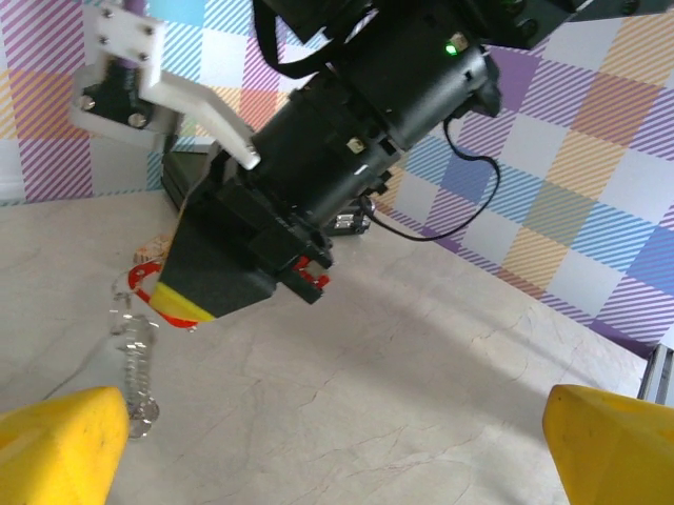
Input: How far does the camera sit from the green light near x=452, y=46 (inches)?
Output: About 6.5 in from the camera.
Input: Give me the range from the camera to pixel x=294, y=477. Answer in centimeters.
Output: I'd estimate 31.5 cm.
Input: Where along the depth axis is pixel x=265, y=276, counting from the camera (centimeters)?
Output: 20.7 cm, roughly.
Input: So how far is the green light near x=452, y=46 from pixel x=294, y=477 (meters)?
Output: Roughly 0.305 m in a straight line.
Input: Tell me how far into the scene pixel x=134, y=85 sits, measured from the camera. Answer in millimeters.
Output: Roughly 156 mm from the viewpoint.
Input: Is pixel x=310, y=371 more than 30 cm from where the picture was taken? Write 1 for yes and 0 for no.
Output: 1
